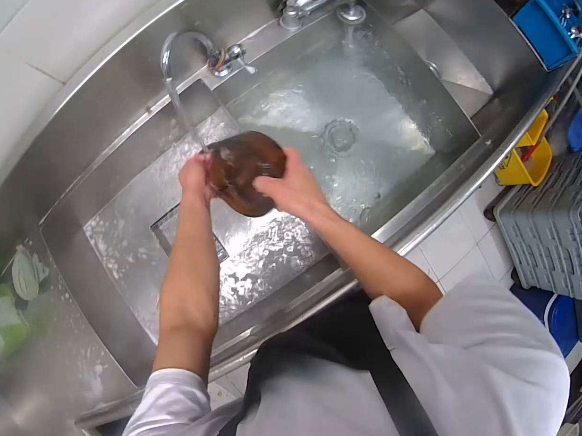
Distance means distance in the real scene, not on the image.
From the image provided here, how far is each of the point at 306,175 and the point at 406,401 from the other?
341mm

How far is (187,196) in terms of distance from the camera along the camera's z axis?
19.49 inches

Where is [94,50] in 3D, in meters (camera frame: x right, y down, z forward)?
(-0.336, -0.291, 0.361)

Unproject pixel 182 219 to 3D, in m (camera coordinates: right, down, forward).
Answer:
(-0.180, 0.004, 0.463)

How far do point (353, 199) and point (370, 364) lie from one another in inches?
18.79

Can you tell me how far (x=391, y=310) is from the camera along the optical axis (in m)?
0.336

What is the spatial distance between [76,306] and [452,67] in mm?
1478

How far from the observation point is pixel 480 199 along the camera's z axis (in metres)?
1.368

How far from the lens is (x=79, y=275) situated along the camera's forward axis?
2.436 feet

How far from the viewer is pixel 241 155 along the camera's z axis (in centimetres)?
47.4

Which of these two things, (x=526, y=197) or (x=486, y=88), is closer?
(x=486, y=88)

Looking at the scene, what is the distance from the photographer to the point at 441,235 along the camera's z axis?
1.365m

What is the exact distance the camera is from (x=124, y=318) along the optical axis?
2.485ft

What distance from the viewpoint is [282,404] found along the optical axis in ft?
0.774

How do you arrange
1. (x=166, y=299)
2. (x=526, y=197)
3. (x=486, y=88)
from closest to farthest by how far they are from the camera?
(x=166, y=299) < (x=486, y=88) < (x=526, y=197)

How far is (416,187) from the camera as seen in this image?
69.3cm

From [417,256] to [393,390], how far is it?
1.324m

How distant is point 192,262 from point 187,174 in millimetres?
208

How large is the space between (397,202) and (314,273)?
278 millimetres

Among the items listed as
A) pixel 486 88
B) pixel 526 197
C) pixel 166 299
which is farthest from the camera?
pixel 526 197

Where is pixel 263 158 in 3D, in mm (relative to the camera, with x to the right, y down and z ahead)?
(-42, -94, 453)
